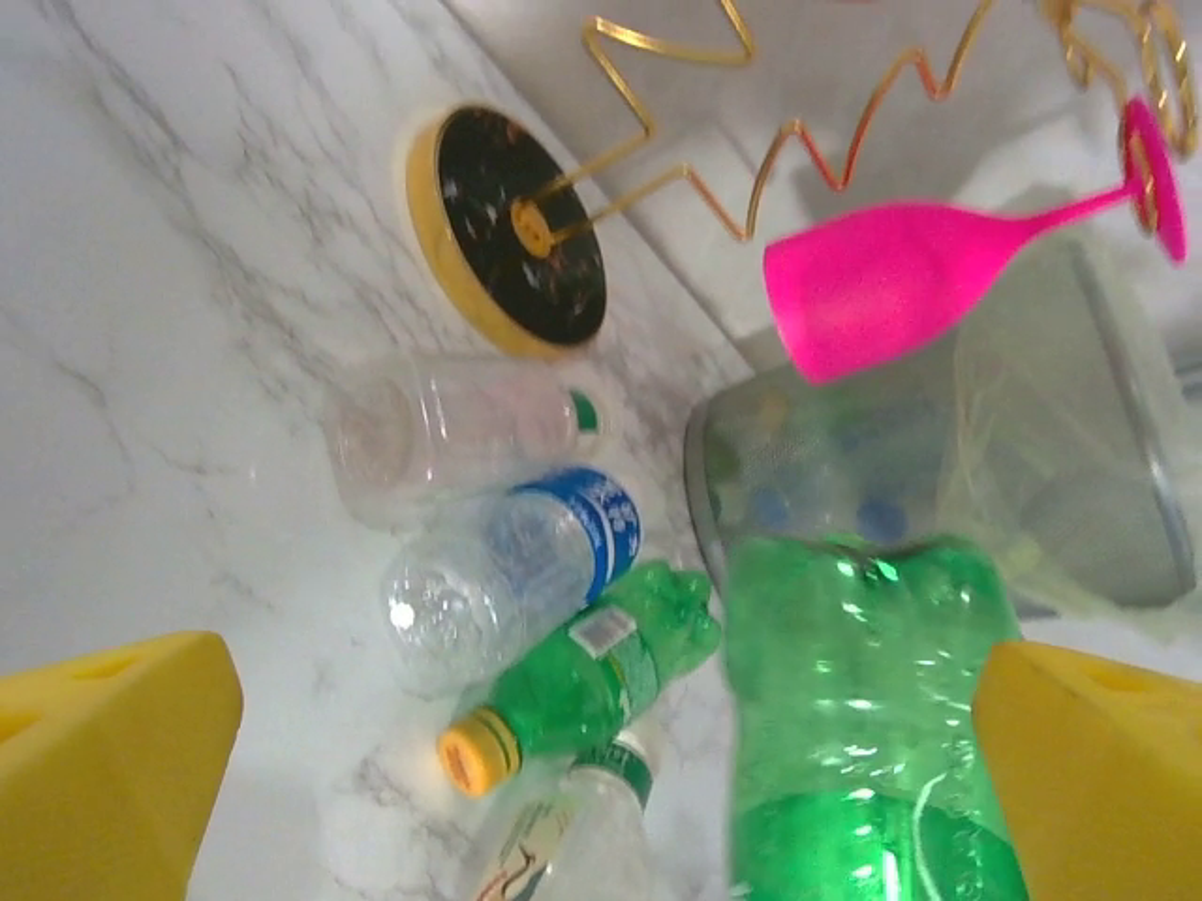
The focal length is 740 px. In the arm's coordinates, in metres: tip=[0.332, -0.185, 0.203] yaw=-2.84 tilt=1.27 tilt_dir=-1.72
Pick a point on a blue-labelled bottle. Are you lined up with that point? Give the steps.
Blue-labelled bottle: at (517, 573)
Going straight down, the gripper lands at: (13, 759)
Error right in the picture ≈ 0.123 m
Error up in the picture ≈ 0.077 m
Picture right, in the arm's axes = (cos(yaw), sin(yaw)) = (cos(-2.84), sin(-2.84)) = (-0.955, -0.297)
Picture up, in the arm's axes = (-sin(yaw), cos(yaw)) = (0.297, -0.955)
Move = error right × picture right + error up × picture up = 0.123 × (-0.955, -0.297) + 0.077 × (0.297, -0.955) = (-0.095, -0.110) m
Goal = tip + move = (0.332, -0.185) + (-0.095, -0.110) = (0.237, -0.295) m
Length of the move = √((-0.095)² + (-0.110)²) = 0.145 m
Lined up (within 0.02 m)? 0.145 ≥ 0.02, so no
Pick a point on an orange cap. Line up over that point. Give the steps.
Orange cap: at (481, 751)
Going straight down, the gripper lands at: (13, 759)
Error right in the picture ≈ 0.145 m
Error up in the picture ≈ 0.017 m
Picture right, in the arm's axes = (cos(yaw), sin(yaw)) = (cos(-2.84), sin(-2.84)) = (-0.955, -0.297)
Picture up, in the arm's axes = (-sin(yaw), cos(yaw)) = (0.297, -0.955)
Move = error right × picture right + error up × picture up = 0.145 × (-0.955, -0.297) + 0.017 × (0.297, -0.955) = (-0.133, -0.059) m
Goal = tip + move = (0.332, -0.185) + (-0.133, -0.059) = (0.199, -0.244) m
Length of the move = √((-0.133)² + (-0.059)²) = 0.145 m
Lined up before the move (within 0.02 m)? 0.145 ≥ 0.02, so no
